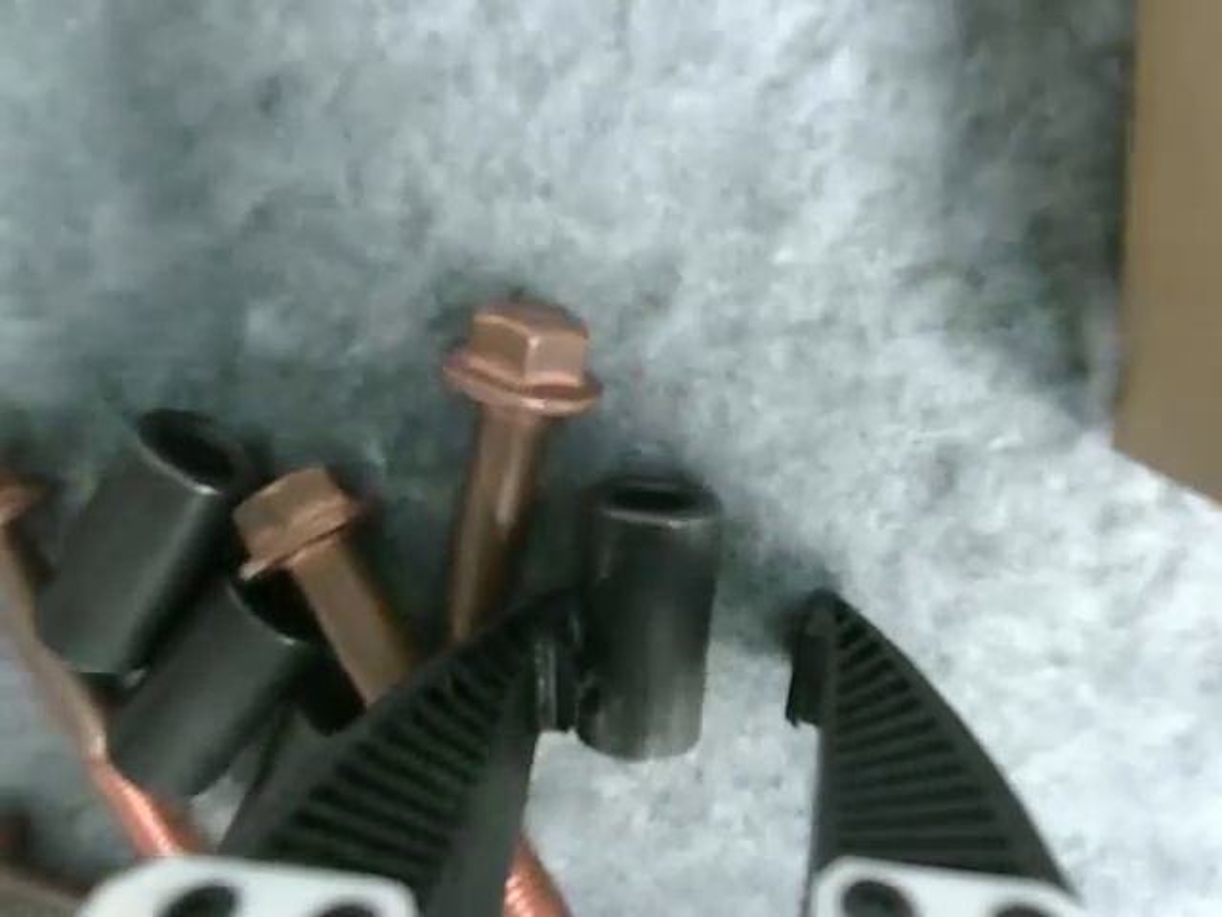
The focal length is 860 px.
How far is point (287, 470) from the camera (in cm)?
12.2
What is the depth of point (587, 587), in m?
0.110
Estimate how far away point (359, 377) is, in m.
0.117
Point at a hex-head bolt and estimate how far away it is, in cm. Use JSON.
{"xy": [294, 524], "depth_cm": 10.9}
